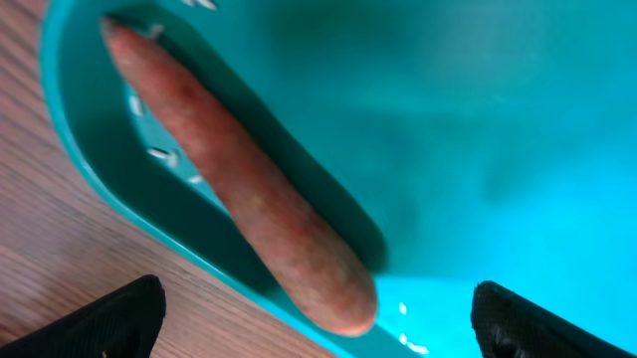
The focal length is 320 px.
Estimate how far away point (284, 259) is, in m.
0.10
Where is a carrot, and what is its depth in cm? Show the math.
Location: (311, 260)
Endpoints: (134, 31), (365, 331)
Span in pixels = √((365 - 134)² + (331 - 31)²) = 379 px
Physical span ≈ 12.4 cm
Distance from the camera = focal length × physical span / span in pixels = 320 × 12.4 / 379 = 10.5 cm
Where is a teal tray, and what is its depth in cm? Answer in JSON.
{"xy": [439, 112], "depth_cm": 10.2}
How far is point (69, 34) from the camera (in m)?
0.08
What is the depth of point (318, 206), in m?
0.12
